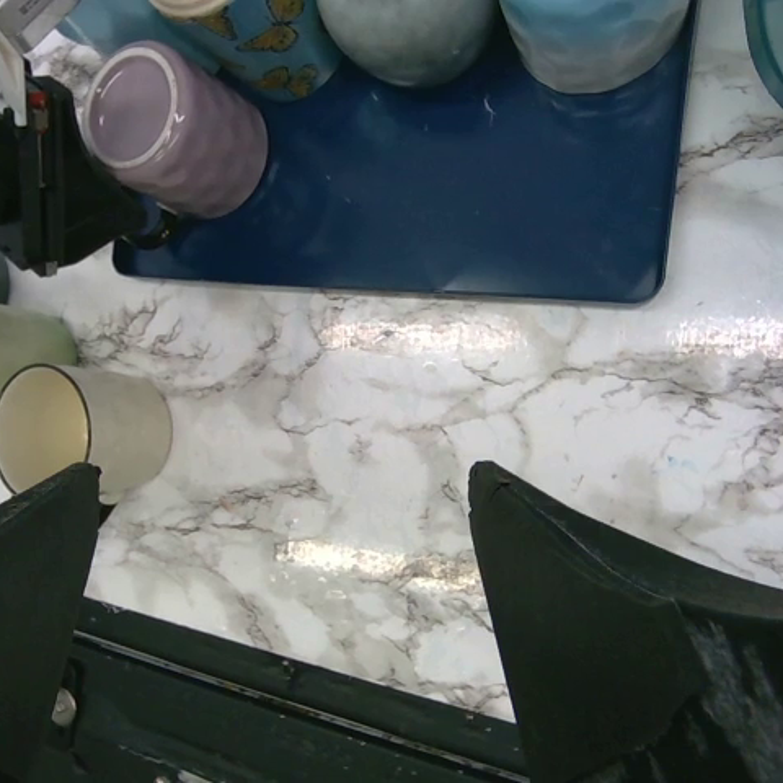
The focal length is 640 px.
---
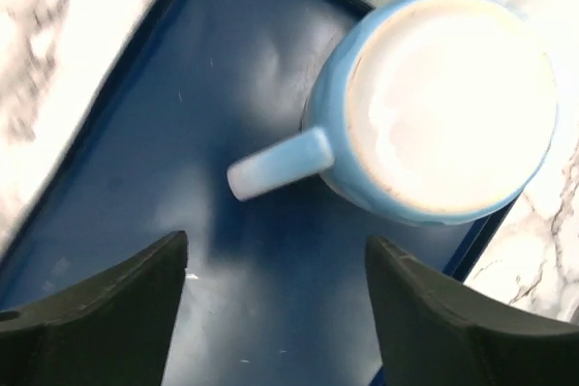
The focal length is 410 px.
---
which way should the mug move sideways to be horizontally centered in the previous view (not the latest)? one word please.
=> Right
